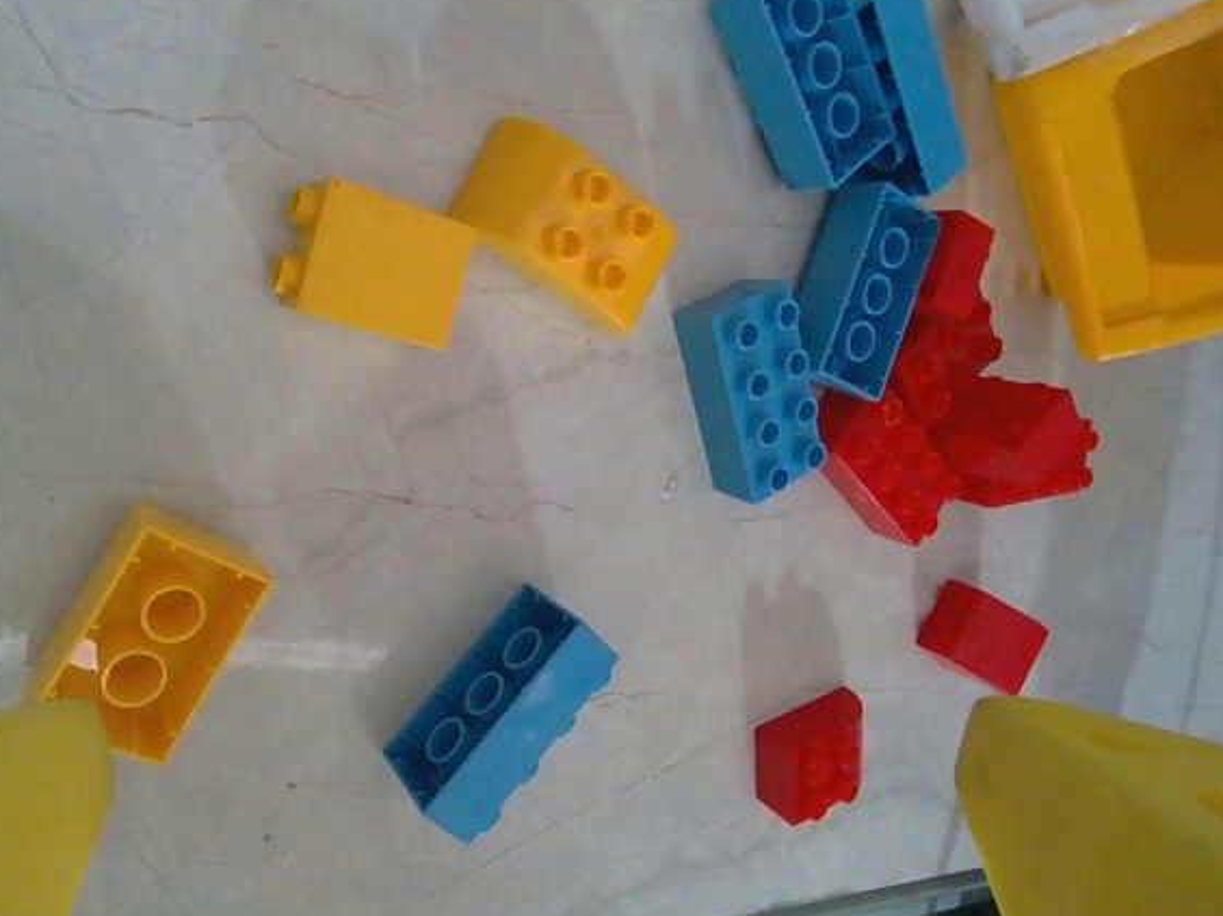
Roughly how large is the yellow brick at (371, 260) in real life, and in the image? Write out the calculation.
True size ~ 4.0 cm
Endpoints: (301, 240), (462, 286)
Apparent size = sqrt((462 - 301)**2 + (286 - 240)**2) = 167 px
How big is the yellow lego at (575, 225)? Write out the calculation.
True size ~ 6.0 cm
Endpoints: (478, 158), (657, 281)
Apparent size = sqrt((657 - 478)**2 + (281 - 158)**2) = 217 px
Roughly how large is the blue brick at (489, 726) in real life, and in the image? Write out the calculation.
True size ~ 6.3 cm
Endpoints: (420, 807), (580, 621)
Apparent size = sqrt((580 - 420)**2 + (807 - 621)**2) = 245 px
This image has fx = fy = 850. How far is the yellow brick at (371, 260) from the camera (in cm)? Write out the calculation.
Distance = focal length * true size / apparent size = 850 * 4.0 / 167 = 20.4 cm
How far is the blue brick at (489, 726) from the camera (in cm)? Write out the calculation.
Distance = focal length * true size / apparent size = 850 * 6.3 / 245 = 21.9 cm
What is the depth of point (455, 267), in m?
0.208
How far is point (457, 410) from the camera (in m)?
0.233
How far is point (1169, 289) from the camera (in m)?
0.316
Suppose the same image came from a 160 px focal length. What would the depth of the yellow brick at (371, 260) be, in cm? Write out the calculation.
Distance = focal length * true size / apparent size = 160 * 4.0 / 167 = 3.8 cm
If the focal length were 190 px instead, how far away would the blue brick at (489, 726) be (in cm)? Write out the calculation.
Distance = focal length * true size / apparent size = 190 * 6.3 / 245 = 4.9 cm
